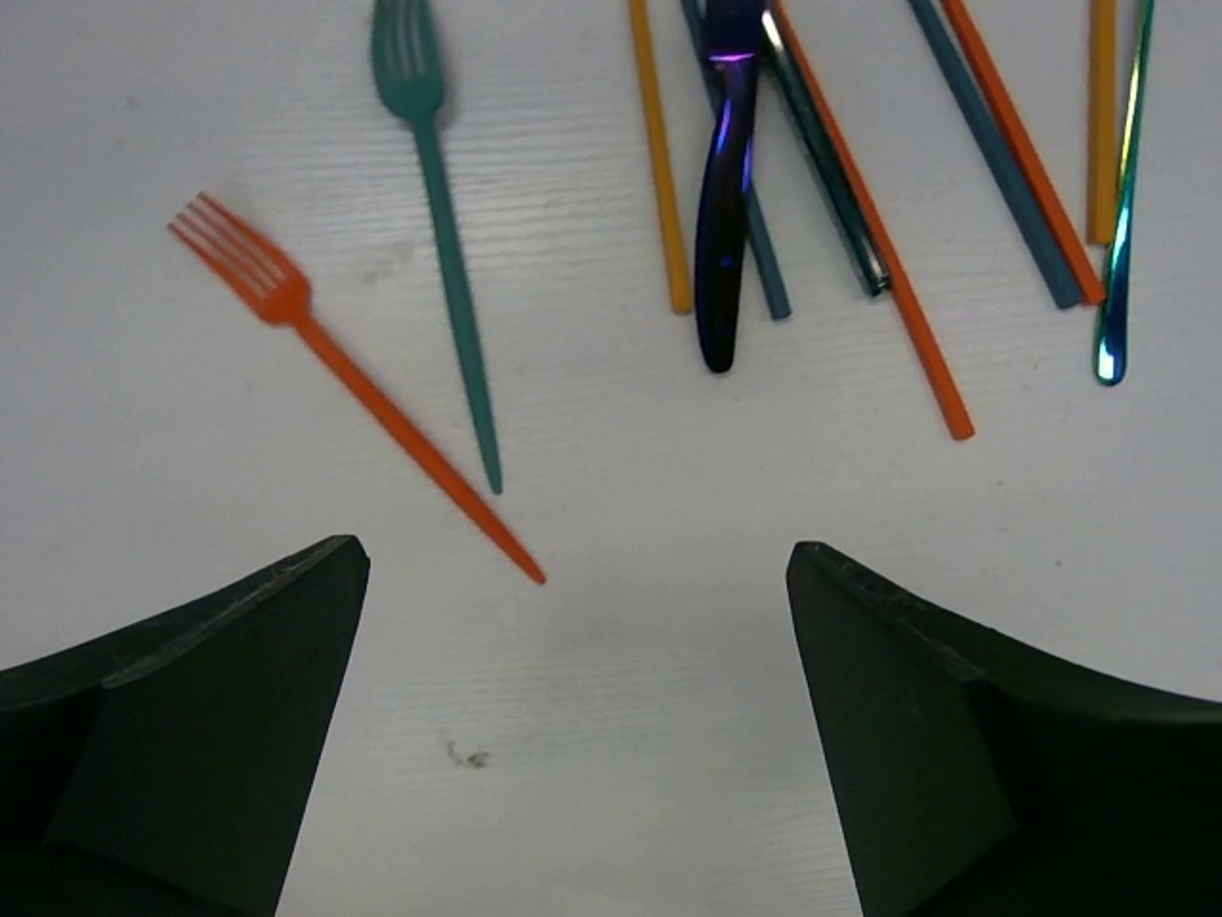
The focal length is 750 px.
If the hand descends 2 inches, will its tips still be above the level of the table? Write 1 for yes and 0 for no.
1.
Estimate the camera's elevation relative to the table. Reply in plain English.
The camera is at 10.6 inches.
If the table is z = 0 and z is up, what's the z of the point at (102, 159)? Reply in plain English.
It's 0.0 inches up.
